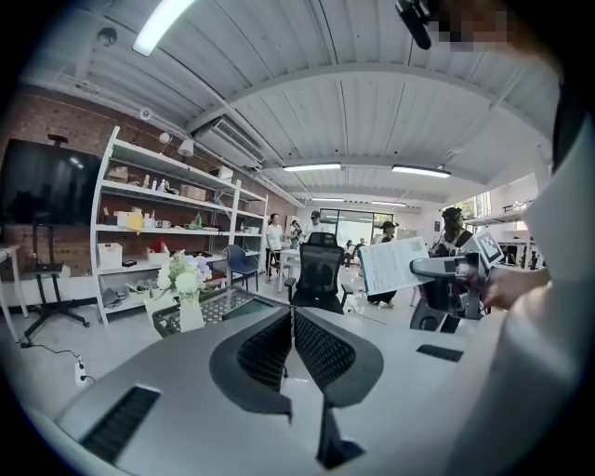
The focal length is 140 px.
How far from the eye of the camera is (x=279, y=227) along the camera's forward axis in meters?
3.266

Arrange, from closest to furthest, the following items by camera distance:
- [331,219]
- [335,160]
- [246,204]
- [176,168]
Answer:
[176,168], [335,160], [246,204], [331,219]

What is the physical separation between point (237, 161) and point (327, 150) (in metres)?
1.912

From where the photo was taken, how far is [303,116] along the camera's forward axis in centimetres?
172.4

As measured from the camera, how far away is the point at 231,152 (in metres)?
2.343

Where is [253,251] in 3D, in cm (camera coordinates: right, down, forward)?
(-99.4, 31.9, 322.4)

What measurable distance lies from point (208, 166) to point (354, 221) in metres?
5.073

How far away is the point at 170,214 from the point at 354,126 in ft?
10.566

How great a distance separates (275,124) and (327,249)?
2.168 meters

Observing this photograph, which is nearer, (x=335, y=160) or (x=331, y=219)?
(x=335, y=160)

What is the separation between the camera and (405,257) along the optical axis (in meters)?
0.204

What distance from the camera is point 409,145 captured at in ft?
5.930

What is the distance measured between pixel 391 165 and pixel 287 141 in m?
2.124

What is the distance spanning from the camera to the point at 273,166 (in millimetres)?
3228

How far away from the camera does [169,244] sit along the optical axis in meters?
1.831

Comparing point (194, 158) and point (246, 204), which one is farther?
point (246, 204)

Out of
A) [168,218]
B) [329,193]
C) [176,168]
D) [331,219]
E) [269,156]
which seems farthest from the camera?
[331,219]

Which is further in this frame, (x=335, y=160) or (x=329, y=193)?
(x=329, y=193)

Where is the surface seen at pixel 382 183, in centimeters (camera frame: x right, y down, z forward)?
(263.4, -165.0, 369.9)

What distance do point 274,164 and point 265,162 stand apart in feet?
0.954

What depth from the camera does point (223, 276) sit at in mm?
2381

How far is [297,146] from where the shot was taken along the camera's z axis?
2.556 meters

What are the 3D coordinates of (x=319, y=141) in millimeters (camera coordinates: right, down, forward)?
(449, -1816, 2323)
